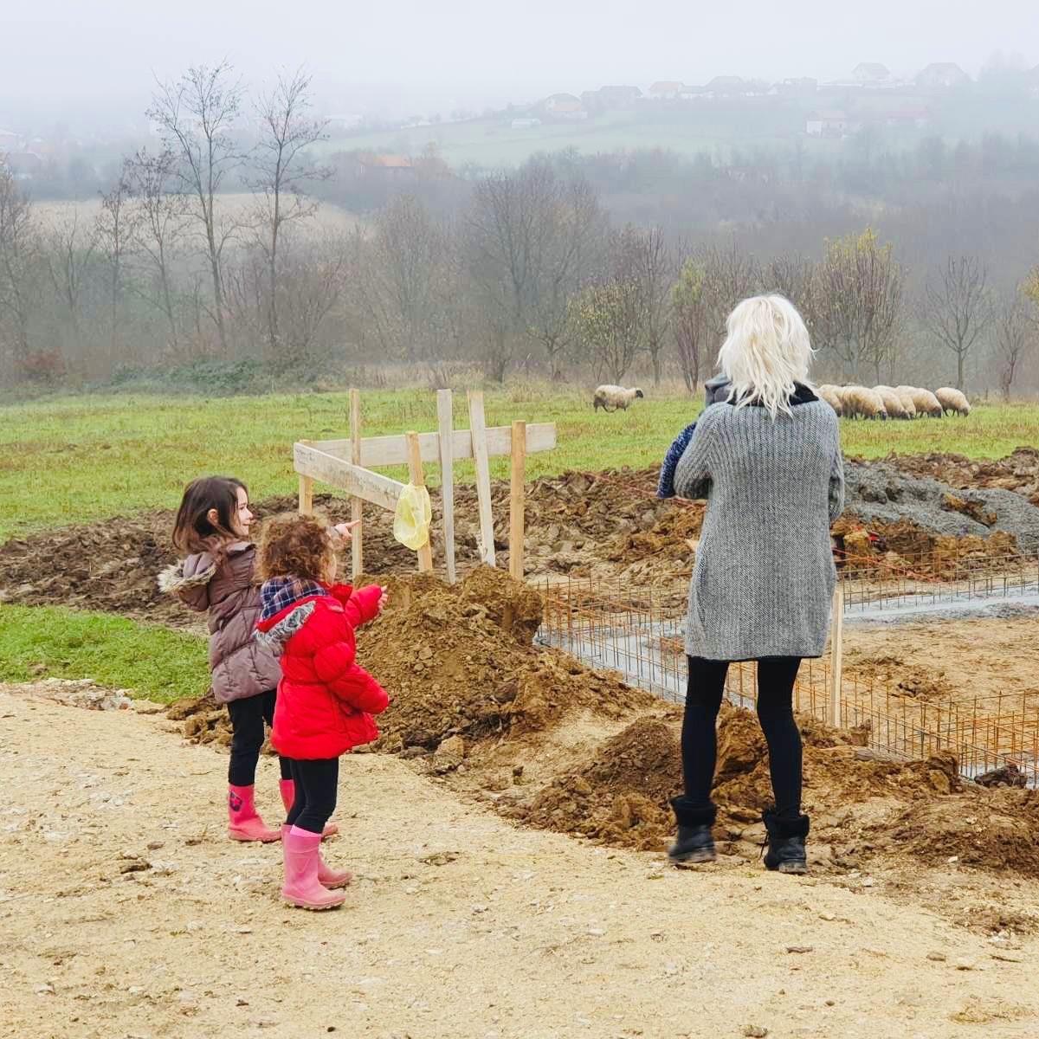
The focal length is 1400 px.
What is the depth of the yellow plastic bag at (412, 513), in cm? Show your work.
Opposite edges: (415, 484), (409, 549)
Actual span: about 32.2 cm
Span in pixels = sqrt((415 - 409)^2 + (549 - 484)^2) = 65 px
Depth = focal length * actual span / span in pixels = 1400 * 32.2 / 65 = 693.5 cm
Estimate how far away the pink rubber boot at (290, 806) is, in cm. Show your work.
Opposite edges: (279, 829), (340, 829)
Actual span: about 23.2 cm
Span in pixels = 340 - 279 = 61 px
Depth = focal length * actual span / span in pixels = 1400 * 23.2 / 61 = 532.5 cm
